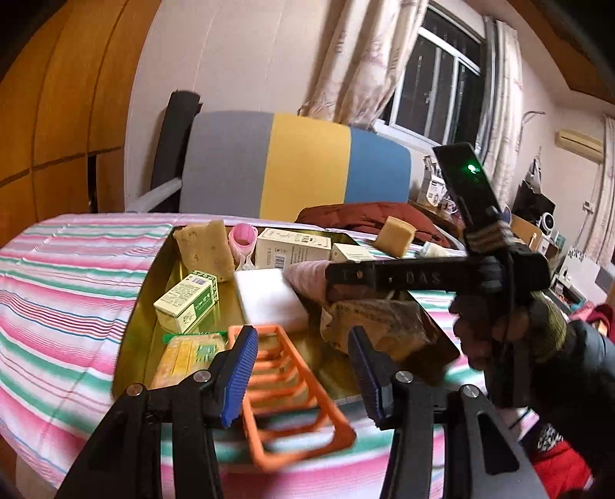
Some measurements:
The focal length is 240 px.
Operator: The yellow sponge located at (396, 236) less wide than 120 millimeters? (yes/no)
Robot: yes
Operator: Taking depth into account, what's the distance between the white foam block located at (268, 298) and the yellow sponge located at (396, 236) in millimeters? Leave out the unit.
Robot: 337
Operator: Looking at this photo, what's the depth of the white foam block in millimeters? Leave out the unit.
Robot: 241
